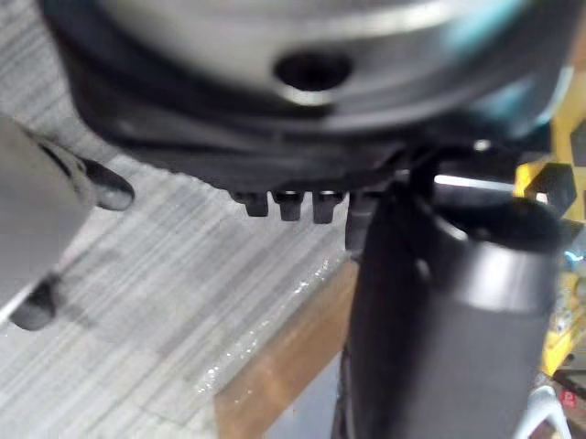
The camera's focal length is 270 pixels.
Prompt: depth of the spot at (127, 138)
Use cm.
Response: Depth: 4.9 centimetres.

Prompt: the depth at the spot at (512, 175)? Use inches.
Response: Maybe 1.8 inches.

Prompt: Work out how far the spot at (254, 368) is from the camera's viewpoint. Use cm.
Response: Close to 68.3 centimetres.

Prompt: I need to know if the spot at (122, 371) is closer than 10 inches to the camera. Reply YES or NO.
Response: NO

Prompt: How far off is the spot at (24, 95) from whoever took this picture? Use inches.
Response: About 17.4 inches.

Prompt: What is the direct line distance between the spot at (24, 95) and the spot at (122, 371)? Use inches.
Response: Approximately 23.9 inches.

